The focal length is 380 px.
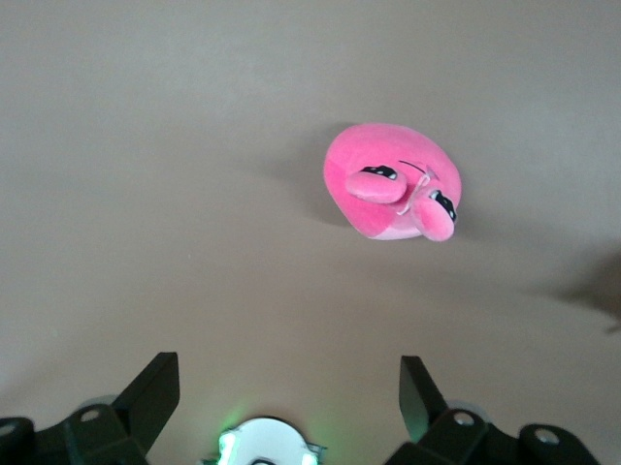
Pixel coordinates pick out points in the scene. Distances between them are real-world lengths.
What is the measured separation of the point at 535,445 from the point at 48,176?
2.404 feet

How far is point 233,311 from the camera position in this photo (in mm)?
645

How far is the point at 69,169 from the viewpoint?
1.992 ft

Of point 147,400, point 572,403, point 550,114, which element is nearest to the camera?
point 147,400

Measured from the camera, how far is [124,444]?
88mm

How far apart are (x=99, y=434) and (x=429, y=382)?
100 millimetres

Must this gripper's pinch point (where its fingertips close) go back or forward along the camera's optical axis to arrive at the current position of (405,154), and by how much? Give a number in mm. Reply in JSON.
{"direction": "forward", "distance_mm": 278}

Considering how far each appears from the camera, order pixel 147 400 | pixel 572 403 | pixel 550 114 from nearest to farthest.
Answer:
pixel 147 400
pixel 550 114
pixel 572 403

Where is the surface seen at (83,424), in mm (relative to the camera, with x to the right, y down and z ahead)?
(-63, 52, 102)

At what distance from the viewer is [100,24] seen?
0.55m

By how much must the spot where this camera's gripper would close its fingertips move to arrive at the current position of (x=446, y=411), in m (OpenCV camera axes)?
(0.050, -0.010, -0.054)

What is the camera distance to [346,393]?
667 millimetres

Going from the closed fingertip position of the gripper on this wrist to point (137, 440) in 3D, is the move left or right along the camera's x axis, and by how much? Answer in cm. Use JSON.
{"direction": "left", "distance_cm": 4.5}

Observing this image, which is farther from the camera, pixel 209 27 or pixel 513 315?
pixel 513 315

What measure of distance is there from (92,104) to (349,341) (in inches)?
22.08

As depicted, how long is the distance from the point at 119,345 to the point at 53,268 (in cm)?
17.8

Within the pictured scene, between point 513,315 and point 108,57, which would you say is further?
point 513,315

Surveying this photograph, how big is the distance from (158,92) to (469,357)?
65.4 cm

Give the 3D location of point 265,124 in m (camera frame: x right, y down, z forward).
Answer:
(-0.072, -0.168, 0.561)

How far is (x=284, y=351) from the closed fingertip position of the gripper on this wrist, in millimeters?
512

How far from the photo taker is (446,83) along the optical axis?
0.53 m

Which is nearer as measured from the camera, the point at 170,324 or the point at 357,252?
the point at 357,252

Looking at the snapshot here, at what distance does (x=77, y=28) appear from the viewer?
0.55 meters

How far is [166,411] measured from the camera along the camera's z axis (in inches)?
5.55

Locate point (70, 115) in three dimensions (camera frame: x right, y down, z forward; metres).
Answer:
(-0.381, -0.190, 0.585)

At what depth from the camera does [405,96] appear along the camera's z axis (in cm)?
53.4

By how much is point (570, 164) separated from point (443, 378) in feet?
1.29
